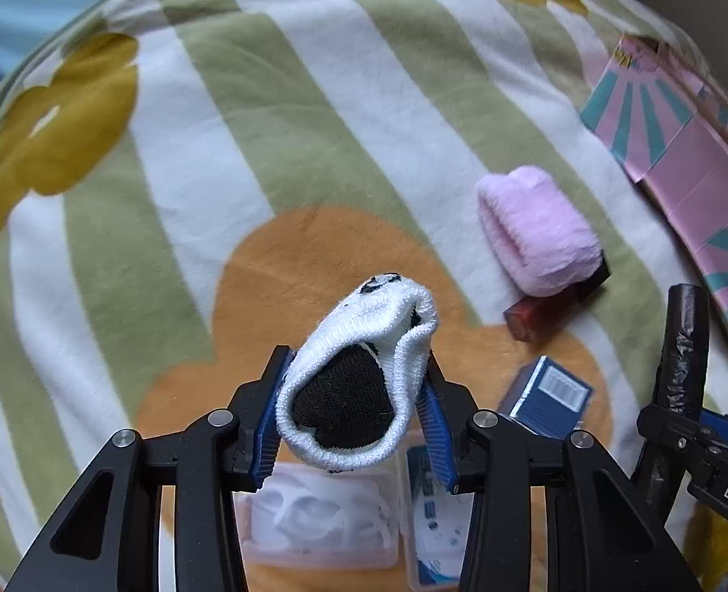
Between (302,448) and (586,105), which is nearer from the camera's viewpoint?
(302,448)

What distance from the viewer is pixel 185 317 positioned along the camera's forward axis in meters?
0.157

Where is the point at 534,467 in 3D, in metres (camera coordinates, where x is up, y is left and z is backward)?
(-0.042, -0.042, -0.066)

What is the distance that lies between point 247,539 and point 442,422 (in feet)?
0.417

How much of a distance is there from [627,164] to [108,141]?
0.416 m

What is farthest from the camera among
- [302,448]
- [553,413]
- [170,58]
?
[170,58]

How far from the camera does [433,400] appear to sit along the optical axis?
0.299ft

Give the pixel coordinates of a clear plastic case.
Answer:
(321, 526)

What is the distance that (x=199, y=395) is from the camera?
0.144 metres

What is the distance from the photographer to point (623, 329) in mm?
173

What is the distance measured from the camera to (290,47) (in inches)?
7.68

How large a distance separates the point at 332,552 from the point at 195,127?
0.261 metres

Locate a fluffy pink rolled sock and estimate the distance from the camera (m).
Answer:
[536,230], 0.158 m

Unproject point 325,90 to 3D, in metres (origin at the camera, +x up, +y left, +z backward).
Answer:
(0.139, 0.026, -0.196)

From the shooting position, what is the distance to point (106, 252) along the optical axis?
5.96 inches

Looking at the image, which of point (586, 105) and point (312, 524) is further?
point (586, 105)

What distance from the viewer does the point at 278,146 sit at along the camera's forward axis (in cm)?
18.3

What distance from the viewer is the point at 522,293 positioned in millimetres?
176

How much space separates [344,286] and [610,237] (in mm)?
193

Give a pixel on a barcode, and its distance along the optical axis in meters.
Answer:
(547, 396), 0.134 meters
